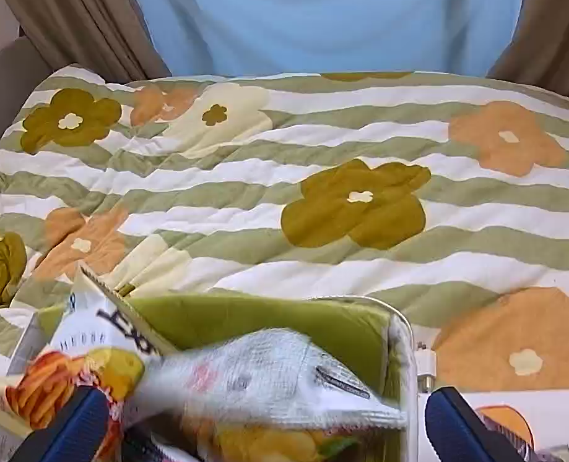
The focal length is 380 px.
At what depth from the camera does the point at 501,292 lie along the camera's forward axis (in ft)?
1.636

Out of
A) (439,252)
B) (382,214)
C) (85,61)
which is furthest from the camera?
(85,61)

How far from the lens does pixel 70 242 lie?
72.6 centimetres

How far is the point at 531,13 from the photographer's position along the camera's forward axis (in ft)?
2.494

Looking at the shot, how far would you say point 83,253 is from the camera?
2.326ft

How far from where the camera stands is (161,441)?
7.40 inches

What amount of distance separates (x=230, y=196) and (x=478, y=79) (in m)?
0.731

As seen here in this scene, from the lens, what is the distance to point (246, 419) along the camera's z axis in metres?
0.148

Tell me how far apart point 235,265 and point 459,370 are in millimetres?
383

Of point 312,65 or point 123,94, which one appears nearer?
point 123,94

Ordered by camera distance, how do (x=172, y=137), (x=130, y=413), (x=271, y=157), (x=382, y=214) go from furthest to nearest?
(x=172, y=137), (x=271, y=157), (x=382, y=214), (x=130, y=413)

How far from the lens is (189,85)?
1097mm

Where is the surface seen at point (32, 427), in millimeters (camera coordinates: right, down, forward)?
(-130, 97, 144)

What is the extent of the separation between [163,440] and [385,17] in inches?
50.97

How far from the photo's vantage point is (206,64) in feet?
4.366

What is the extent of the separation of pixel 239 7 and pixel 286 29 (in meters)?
0.179

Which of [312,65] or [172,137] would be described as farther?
[312,65]

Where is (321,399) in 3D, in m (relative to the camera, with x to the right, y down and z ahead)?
(0.016, 0.072, 0.152)

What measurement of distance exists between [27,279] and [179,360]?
68.6 cm

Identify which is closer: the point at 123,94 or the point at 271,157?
the point at 271,157

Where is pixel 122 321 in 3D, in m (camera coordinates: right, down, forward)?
(-0.089, 0.048, 0.192)

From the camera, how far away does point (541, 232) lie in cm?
56.2

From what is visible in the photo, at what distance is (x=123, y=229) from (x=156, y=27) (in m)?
0.902
